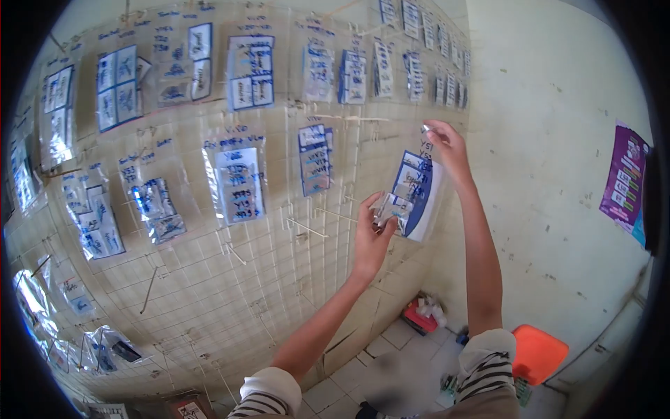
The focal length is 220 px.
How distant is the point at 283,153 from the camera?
45.5 cm

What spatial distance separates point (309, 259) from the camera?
65.6cm

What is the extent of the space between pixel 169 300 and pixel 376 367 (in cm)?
165.1

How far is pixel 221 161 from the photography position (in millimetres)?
353

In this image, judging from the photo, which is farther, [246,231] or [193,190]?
[246,231]

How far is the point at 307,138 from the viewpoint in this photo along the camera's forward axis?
1.500 ft

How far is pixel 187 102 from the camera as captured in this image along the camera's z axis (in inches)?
10.56

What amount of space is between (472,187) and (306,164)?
0.349 metres

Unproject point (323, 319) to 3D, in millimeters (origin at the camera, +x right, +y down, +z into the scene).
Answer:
(-14, 176, 286)

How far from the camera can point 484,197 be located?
4.051ft

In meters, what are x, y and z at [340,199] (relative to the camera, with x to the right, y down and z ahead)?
(0.024, -0.007, 0.647)

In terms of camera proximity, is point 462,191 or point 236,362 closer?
point 462,191

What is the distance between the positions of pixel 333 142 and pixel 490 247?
40.4 centimetres

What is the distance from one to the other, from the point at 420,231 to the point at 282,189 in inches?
12.46

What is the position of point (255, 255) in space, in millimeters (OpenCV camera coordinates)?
(-197, 139, 514)

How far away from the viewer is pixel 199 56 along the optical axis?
239 mm

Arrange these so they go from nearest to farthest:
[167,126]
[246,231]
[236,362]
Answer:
[167,126]
[246,231]
[236,362]

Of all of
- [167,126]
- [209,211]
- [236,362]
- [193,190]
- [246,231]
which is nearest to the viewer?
[167,126]

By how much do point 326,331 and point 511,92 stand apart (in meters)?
1.542

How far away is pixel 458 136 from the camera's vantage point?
0.307 metres

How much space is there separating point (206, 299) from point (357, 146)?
589mm

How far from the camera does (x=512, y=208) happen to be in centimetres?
110.0

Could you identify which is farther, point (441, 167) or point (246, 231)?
point (246, 231)
